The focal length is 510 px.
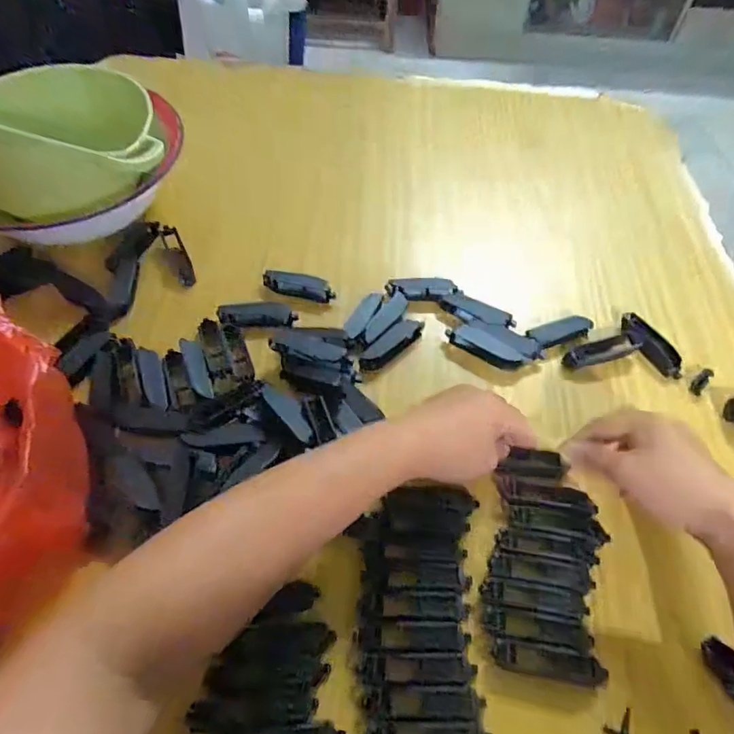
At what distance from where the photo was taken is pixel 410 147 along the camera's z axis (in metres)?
0.675

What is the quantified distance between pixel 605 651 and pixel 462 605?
0.098 m

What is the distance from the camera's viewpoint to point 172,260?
0.534 metres

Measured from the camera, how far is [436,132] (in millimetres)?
692

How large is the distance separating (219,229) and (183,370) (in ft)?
0.660

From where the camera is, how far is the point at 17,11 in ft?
4.147

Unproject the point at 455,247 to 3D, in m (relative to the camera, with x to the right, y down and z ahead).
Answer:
(0.101, -0.137, 0.587)

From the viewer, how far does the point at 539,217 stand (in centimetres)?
60.7

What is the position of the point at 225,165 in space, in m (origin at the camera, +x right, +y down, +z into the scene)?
(-0.181, -0.258, 0.658)

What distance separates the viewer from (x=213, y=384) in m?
0.439

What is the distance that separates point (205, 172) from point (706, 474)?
608mm

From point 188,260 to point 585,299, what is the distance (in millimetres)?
414

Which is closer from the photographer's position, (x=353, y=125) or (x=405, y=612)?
(x=405, y=612)

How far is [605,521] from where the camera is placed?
0.390 meters

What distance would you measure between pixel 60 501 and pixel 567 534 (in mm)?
361

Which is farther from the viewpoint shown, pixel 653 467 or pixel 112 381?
pixel 112 381

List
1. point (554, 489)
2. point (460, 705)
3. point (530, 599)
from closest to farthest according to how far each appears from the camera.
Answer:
point (460, 705)
point (530, 599)
point (554, 489)

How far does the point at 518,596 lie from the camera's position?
0.357 metres

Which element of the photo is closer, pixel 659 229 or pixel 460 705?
pixel 460 705

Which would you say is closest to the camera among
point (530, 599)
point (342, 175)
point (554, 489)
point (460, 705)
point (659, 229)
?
point (460, 705)

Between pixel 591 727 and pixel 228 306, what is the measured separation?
1.435 feet

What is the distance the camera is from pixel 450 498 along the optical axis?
0.392 m

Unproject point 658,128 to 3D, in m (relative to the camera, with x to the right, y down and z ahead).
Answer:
(0.401, -0.328, 0.706)
